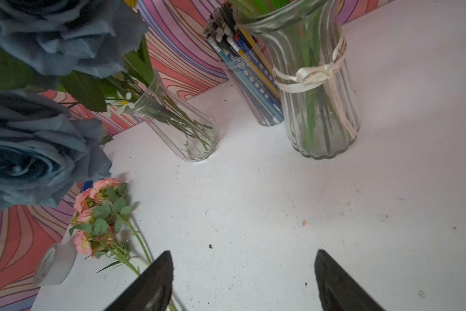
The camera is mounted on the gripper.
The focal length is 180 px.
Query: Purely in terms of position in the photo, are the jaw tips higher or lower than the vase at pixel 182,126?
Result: In the photo, the jaw tips appear lower than the vase at pixel 182,126.
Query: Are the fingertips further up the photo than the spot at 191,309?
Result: Yes.
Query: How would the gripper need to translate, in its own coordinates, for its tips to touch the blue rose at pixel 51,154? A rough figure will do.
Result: Move 5 inches to the left, 1 inch up and 2 inches forward.
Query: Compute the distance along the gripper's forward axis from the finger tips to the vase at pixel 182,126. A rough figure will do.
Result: Estimated 11 inches.
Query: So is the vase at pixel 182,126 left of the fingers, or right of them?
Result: Left, judging by the image.
